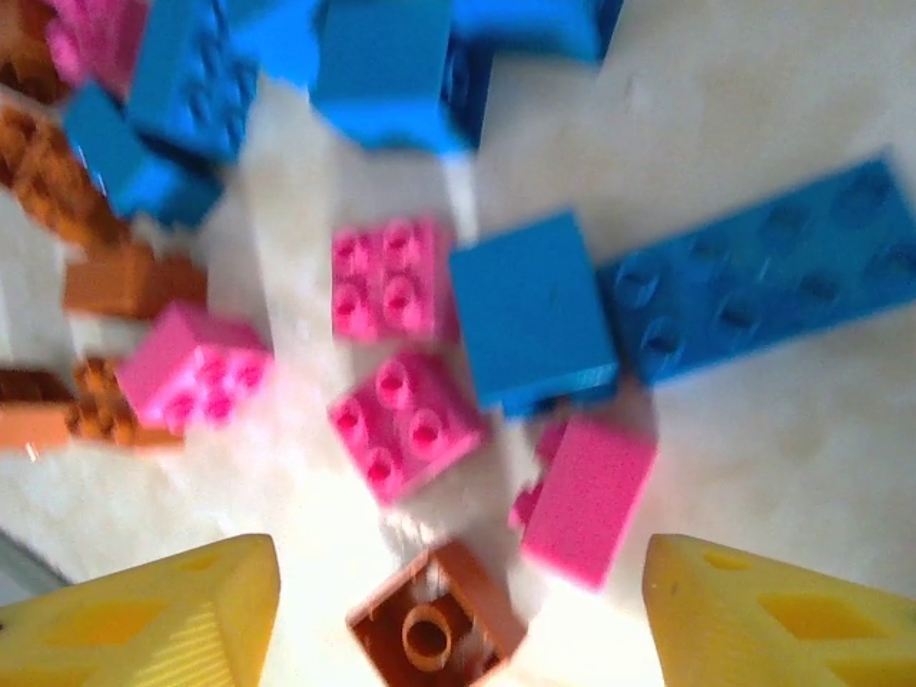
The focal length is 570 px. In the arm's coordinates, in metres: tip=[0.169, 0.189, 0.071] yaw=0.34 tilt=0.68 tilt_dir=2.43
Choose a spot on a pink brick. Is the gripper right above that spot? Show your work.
Pink brick: at (574, 515)
Going straight down, the gripper lands at: (518, 527)
Error right in the image ≈ 0.013 m
Error up in the image ≈ 0.003 m
Image right, in the arm's axes = (cos(yaw), sin(yaw)) = (cos(0.34), sin(0.34)) = (0.943, 0.333)
Image up, in the arm's axes = (-sin(yaw), cos(yaw)) = (-0.333, 0.943)
Move = error right × image right + error up × image up = 0.013 × (0.943, 0.333) + 0.003 × (-0.333, 0.943) = (0.011, 0.007) m
Target = tip + move = (0.169, 0.189) + (0.011, 0.007) = (0.180, 0.196) m
Length of the move = √(0.011² + 0.007²) = 0.013 m
Lined up (within 0.02 m)? 0.013 < 0.02, so yes
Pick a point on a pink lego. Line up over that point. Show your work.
Pink lego: at (408, 425)
Going straight down, the gripper lands at: (518, 527)
Error right in the image ≈ -0.030 m
Error up in the image ≈ 0.022 m
Image right, in the arm's axes = (cos(yaw), sin(yaw)) = (cos(0.34), sin(0.34)) = (0.943, 0.333)
Image up, in the arm's axes = (-sin(yaw), cos(yaw)) = (-0.333, 0.943)
Move = error right × image right + error up × image up = -0.030 × (0.943, 0.333) + 0.022 × (-0.333, 0.943) = (-0.036, 0.011) m
Target = tip + move = (0.169, 0.189) + (-0.036, 0.011) = (0.133, 0.200) m
Length of the move = √((-0.036)² + 0.011²) = 0.038 m
Lined up before moving (within 0.02 m)? 0.038 ≥ 0.02, so no
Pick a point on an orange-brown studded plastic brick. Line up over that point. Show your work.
Orange-brown studded plastic brick: at (122, 282)
Going straight down, the gripper lands at: (518, 527)
Error right in the image ≈ -0.124 m
Error up in the image ≈ 0.066 m
Image right, in the arm's axes = (cos(yaw), sin(yaw)) = (cos(0.34), sin(0.34)) = (0.943, 0.333)
Image up, in the arm's axes = (-sin(yaw), cos(yaw)) = (-0.333, 0.943)
Move = error right × image right + error up × image up = -0.124 × (0.943, 0.333) + 0.066 × (-0.333, 0.943) = (-0.139, 0.021) m
Target = tip + move = (0.169, 0.189) + (-0.139, 0.021) = (0.030, 0.210) m
Length of the move = √((-0.139)² + 0.021²) = 0.141 m
Lined up before moving (within 0.02 m)? 0.141 ≥ 0.02, so no
